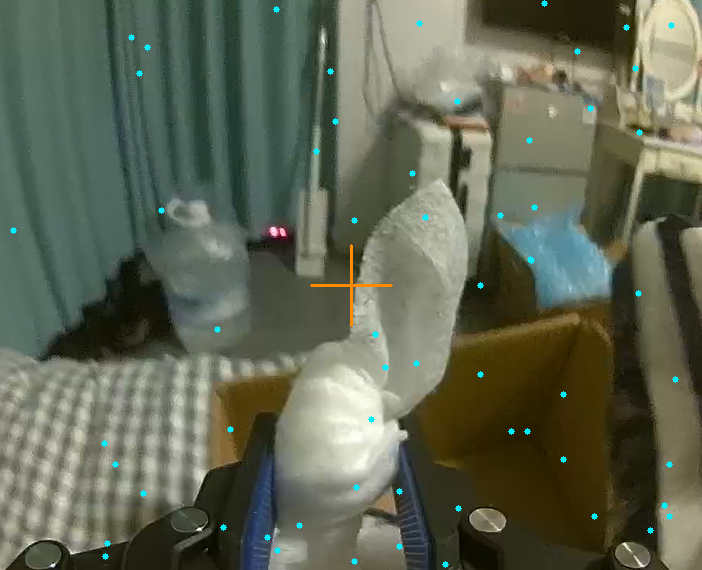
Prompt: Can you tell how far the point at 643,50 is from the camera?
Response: 168 cm from the camera.

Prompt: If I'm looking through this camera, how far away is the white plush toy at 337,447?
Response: Somewhere near 9 cm.

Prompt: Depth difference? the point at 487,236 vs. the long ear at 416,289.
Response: Around 161 cm deeper.

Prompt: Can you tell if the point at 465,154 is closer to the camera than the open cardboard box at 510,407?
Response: No

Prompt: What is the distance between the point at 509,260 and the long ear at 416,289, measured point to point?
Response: Estimated: 152 cm.

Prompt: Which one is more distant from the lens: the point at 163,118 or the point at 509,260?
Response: The point at 163,118 lies farther out.

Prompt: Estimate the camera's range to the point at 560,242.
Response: Looks like 139 cm.

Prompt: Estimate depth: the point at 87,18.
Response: 139 cm, roughly.

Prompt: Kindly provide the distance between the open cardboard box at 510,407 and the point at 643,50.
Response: Roughly 214 cm.

